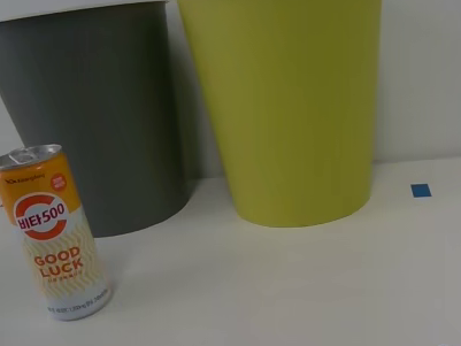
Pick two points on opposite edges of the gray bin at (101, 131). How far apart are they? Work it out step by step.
Real span ≈ 22.9 cm
Edge pixels: (74, 11), (107, 236)
Apparent span = √((107 − 74)² + (236 − 11)²) = 227 px
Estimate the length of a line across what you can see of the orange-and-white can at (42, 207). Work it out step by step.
Real span ≈ 14.1 cm
Edge pixels: (22, 148), (80, 318)
Apparent span = √((80 − 22)² + (318 − 148)²) = 180 px
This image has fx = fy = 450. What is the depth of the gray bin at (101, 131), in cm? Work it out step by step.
Depth = focal length × real span ÷ apparent span = 450 × 22.9 ÷ 227 = 45.4 cm
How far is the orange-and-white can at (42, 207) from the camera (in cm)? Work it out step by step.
Depth = focal length × real span ÷ apparent span = 450 × 14.1 ÷ 180 = 35.2 cm
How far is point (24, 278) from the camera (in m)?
0.444
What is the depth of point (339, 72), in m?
0.396
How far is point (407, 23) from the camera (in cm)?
52.2
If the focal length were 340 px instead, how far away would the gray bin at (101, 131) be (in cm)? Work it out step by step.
Depth = focal length × real span ÷ apparent span = 340 × 22.9 ÷ 227 = 34.3 cm
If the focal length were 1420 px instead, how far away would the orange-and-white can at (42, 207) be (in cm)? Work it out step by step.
Depth = focal length × real span ÷ apparent span = 1420 × 14.1 ÷ 180 = 111.2 cm
